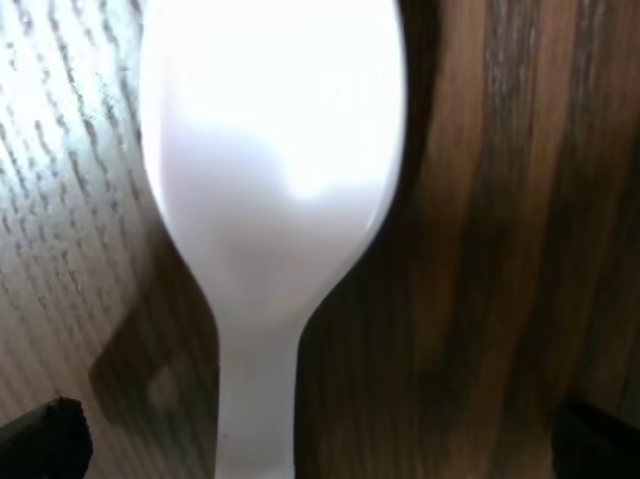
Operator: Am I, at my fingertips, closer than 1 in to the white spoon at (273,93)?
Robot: no
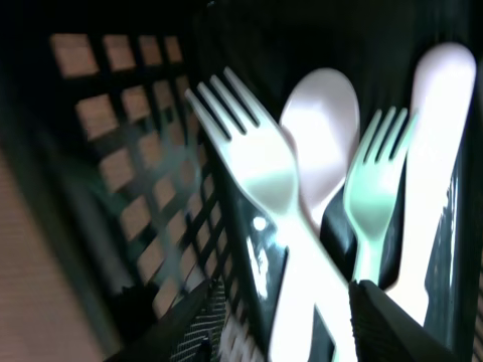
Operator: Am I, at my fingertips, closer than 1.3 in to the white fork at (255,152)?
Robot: no
